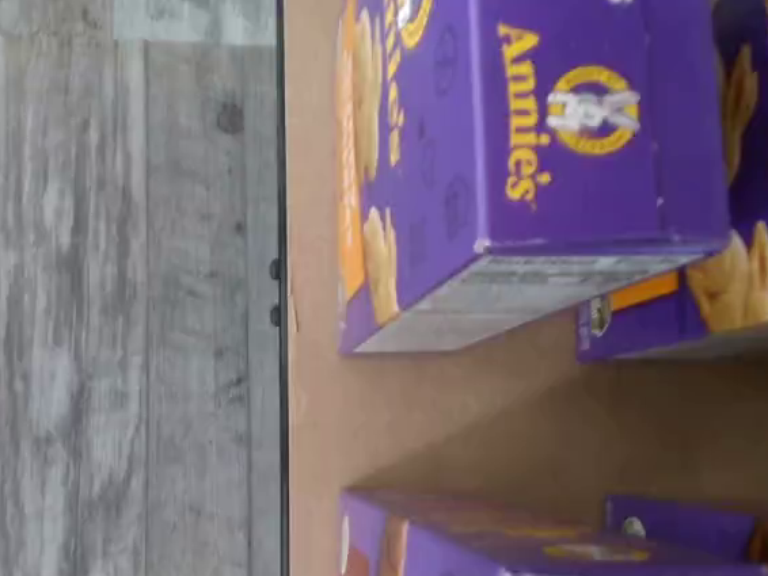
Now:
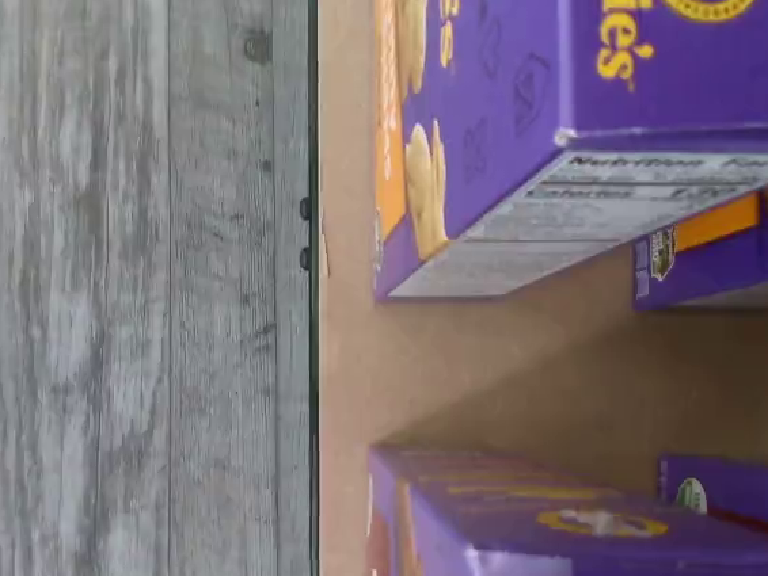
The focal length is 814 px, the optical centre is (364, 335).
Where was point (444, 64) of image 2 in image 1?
[393, 163]
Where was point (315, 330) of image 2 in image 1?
[285, 382]
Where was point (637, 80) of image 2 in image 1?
[538, 201]
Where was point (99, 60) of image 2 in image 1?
[82, 131]
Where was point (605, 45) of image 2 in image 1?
[512, 174]
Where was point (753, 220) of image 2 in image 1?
[675, 286]
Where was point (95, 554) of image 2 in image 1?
out of view
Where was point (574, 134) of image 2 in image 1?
[489, 244]
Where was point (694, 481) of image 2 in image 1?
[635, 520]
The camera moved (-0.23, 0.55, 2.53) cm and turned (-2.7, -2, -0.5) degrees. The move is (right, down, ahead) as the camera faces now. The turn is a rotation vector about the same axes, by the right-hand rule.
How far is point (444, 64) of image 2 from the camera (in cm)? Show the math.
Match in image 1: (393, 163)
Lens distortion: small
Corrected for the turn = (393, 163) rotated by (2.7, 2, 0.5) degrees = (424, 123)
Shift in y = 123 - 64 = 59 px
Pixels from centre = 123 - 335 = -212 px
Depth = (focal length × move down - pixels from centre × move ahead) / shift = (814 × 0.55 - (-212) × 2.53) / 59 = (447.7 - (-536.36)) / 59 = 984.06 / 59 = 16.7 cm
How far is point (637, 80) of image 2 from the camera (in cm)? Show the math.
Match in image 1: (538, 201)
Lens distortion: small
Corrected for the turn = (538, 201) rotated by (2.7, 2, 0.5) degrees = (571, 162)
Shift in y = 162 - 80 = 82 px
Pixels from centre = 162 - 335 = -173 px
Depth = (focal length × move down - pixels from centre × move ahead) / shift = (814 × 0.55 - (-173) × 2.53) / 82 = (447.7 - (-437.69)) / 82 = 885.39 / 82 = 10.8 cm
